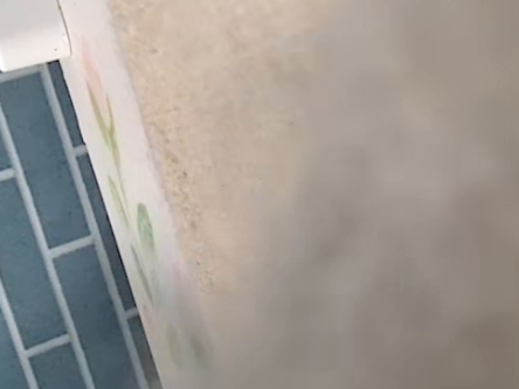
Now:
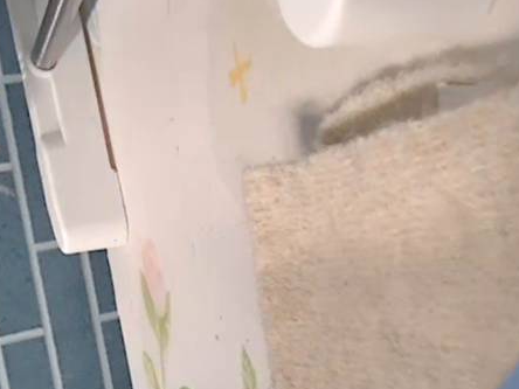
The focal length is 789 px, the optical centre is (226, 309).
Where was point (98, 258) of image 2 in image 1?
[56, 81]
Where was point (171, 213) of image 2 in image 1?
out of view
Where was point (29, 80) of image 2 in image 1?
out of view
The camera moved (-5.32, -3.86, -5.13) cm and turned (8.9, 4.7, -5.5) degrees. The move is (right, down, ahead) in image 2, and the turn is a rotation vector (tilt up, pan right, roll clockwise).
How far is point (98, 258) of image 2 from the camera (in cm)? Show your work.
Same point in image 1: (56, 81)
Lens distortion: small, but non-square pixels can throw off triangulation
Depth: about 64.6 cm
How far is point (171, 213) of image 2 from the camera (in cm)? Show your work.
Same point in image 1: out of view, so can't triangulate
Depth: about 42.4 cm
